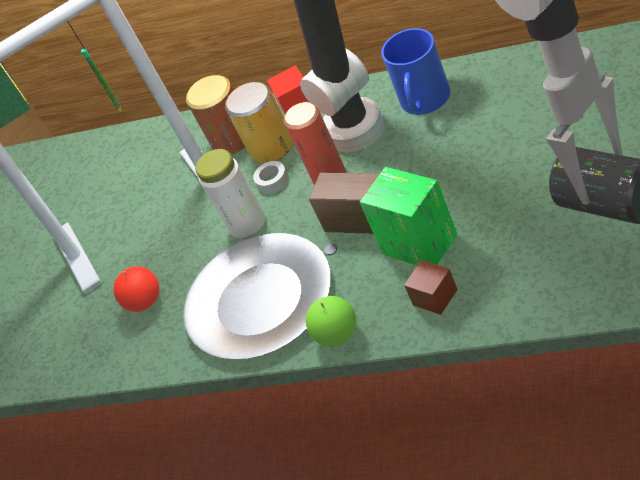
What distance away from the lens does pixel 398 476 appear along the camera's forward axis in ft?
7.641

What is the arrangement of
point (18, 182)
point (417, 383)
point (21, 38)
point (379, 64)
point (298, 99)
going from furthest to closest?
1. point (417, 383)
2. point (379, 64)
3. point (298, 99)
4. point (18, 182)
5. point (21, 38)

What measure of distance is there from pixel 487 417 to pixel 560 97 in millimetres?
1221

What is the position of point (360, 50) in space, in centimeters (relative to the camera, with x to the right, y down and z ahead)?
(7.3, -34.3, 211.0)

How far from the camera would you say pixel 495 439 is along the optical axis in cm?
231.2

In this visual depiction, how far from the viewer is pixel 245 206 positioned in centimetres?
167.3

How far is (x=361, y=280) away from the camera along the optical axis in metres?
1.590

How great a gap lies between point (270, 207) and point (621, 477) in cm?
91.2

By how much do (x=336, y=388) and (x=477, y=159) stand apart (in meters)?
0.977

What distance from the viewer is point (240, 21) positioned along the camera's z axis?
6.830 ft

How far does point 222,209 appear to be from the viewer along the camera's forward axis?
166.9cm

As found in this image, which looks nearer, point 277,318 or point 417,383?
point 277,318

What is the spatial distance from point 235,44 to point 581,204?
945mm

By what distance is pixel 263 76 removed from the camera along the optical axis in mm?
2177

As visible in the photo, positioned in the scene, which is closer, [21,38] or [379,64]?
[21,38]

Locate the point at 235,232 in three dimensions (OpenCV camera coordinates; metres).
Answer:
(-0.124, -0.011, 1.706)

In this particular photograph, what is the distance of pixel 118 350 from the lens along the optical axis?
1654 mm

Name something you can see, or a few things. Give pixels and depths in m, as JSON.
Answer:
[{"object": "can", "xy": [313, 140], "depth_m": 1.653}]
